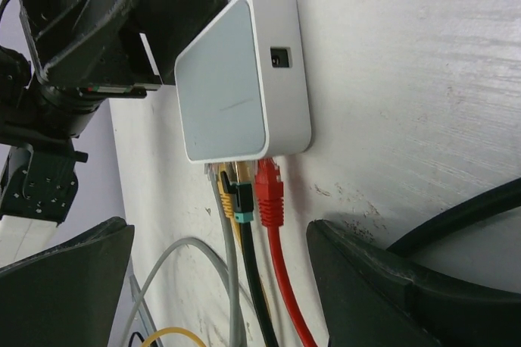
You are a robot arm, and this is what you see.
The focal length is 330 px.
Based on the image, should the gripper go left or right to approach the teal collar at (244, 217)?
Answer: Right
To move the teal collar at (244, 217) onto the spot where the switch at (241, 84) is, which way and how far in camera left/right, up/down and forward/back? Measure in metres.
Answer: 0.003 metres left, 0.062 metres up, 0.031 metres back
